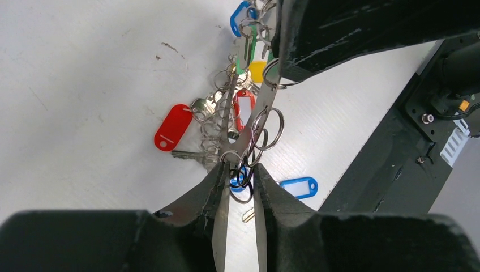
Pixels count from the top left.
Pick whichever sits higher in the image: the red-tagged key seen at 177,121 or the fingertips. The red-tagged key seen at 177,121 is higher in the image.
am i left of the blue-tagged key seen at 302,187 Yes
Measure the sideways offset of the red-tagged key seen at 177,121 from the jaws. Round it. It's 0.07 m to the left.
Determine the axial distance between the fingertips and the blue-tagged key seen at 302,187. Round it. Something like 0.05 m.
